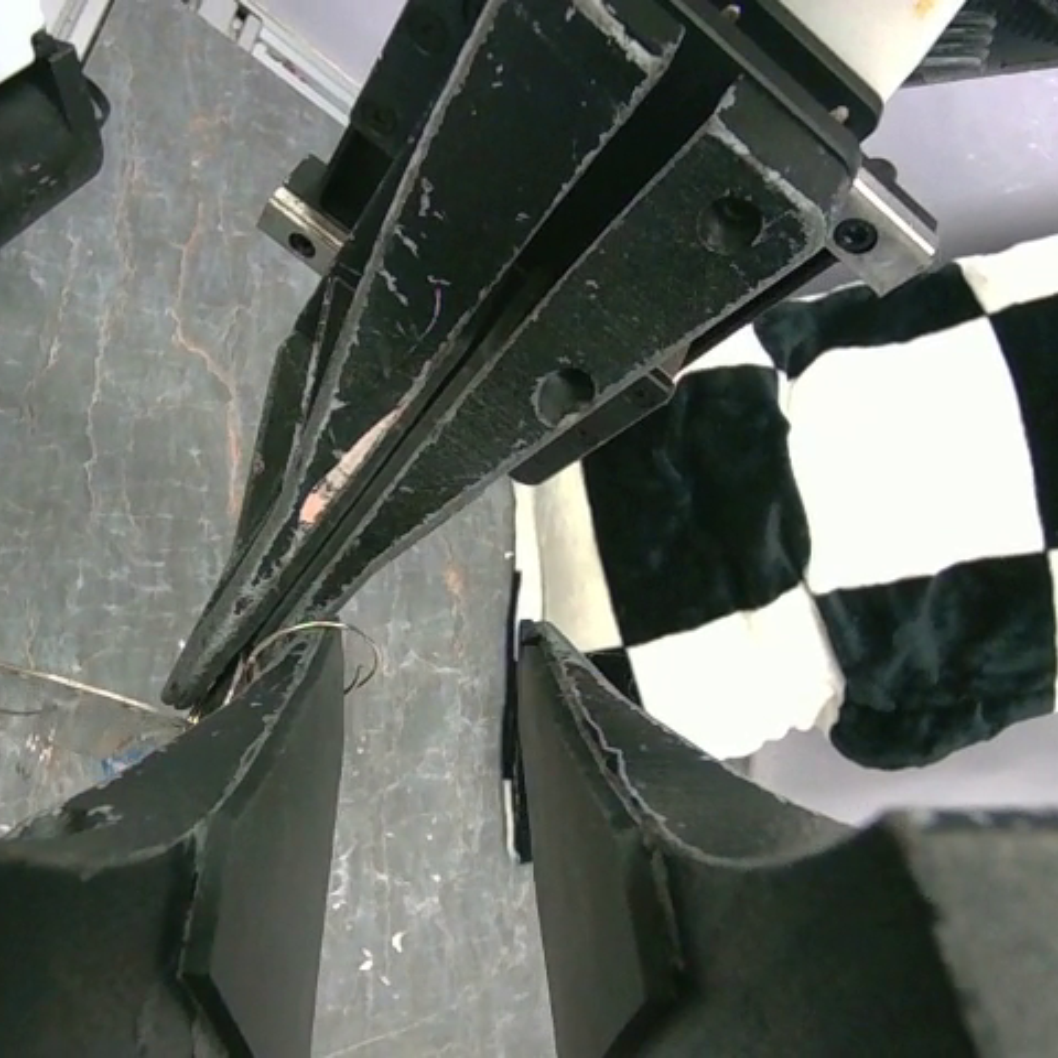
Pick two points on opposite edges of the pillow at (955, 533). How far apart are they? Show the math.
Actual size ≈ 31.4 cm
Opposite edges: (944, 267), (964, 745)
Apparent size = √((964 - 944)² + (745 - 267)²) = 478 px
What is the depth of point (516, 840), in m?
0.639
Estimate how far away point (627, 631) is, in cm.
61.2
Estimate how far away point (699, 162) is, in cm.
11.5
